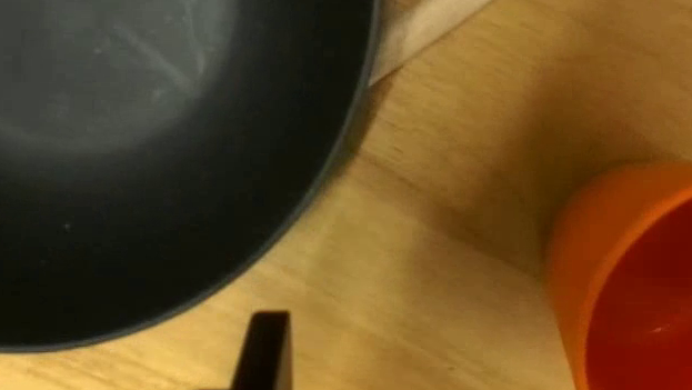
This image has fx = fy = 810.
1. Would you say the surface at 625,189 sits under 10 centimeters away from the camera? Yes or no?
no
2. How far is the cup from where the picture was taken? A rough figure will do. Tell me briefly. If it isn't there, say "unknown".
The depth is 25 centimeters.
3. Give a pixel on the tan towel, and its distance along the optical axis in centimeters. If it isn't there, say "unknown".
unknown
